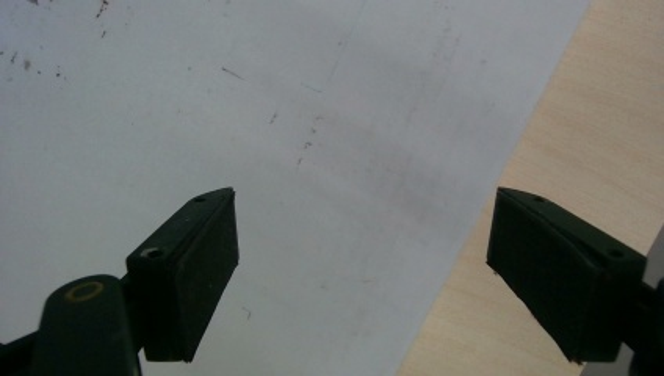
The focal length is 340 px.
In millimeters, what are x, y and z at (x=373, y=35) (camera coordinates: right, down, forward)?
(26, -94, 210)

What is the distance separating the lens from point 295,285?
0.221 metres

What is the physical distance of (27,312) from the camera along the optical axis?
0.771 ft

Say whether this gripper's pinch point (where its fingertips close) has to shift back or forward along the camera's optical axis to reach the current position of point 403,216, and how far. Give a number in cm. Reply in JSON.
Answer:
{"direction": "forward", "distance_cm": 10.2}

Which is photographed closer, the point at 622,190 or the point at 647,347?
the point at 647,347

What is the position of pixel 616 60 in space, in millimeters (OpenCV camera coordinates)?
(184, -82, 219)

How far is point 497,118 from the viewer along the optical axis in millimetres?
208

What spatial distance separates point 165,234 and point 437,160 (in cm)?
17.3

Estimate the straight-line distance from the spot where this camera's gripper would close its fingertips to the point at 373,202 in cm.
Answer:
10.4

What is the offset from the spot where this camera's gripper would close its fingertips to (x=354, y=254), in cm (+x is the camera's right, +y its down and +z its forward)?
(0.6, 3.6, 10.5)

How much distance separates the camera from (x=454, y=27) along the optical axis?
20.7cm

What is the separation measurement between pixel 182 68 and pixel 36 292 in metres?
0.185

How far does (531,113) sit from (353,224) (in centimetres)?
12.9

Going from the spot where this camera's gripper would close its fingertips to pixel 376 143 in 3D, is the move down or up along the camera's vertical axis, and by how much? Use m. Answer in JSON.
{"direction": "up", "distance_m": 0.034}

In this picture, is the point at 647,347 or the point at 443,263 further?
the point at 443,263

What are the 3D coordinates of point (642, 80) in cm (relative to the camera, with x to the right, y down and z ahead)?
(20.1, -6.9, 21.9)

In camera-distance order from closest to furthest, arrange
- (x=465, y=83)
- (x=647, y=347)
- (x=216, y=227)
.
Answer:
(x=647, y=347)
(x=216, y=227)
(x=465, y=83)

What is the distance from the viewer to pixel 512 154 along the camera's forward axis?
226 mm

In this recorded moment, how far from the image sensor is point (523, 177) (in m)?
0.227

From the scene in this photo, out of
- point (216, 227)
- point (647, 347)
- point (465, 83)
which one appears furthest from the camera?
point (465, 83)

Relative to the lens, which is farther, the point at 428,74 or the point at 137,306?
the point at 428,74

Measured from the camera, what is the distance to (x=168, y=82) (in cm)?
22.0

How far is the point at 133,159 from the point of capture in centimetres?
22.4

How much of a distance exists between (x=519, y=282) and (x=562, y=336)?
16 millimetres

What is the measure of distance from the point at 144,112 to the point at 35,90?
78mm

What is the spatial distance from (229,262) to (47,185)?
0.702 ft

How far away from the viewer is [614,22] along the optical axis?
0.713ft
